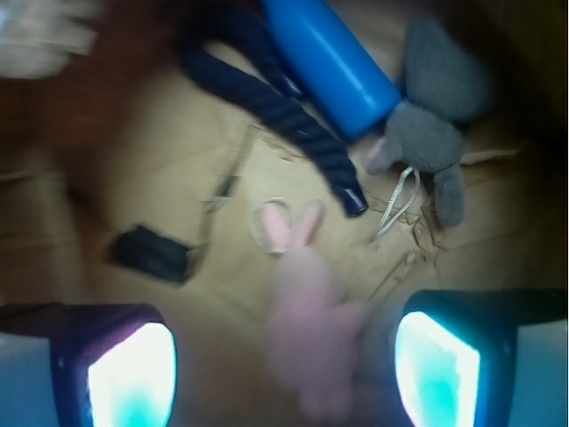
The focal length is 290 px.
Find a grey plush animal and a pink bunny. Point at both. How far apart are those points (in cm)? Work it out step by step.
Grey plush animal: at (435, 120), depth ≈ 12.9 cm
Pink bunny: at (307, 325), depth ≈ 12.8 cm
Offset in the image plane ≈ 10.8 cm
Depth offset = 12.9 - 12.8 = 0.1 cm
Straight-line distance = sqrt(offset in the image plane^2 + depth offset^2) = sqrt(10.8^2 + 0.1^2) = 10.8 cm
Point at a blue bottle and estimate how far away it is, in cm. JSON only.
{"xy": [332, 62], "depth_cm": 14.0}
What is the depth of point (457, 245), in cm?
14.7
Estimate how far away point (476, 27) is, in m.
0.12
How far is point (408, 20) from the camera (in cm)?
14.9
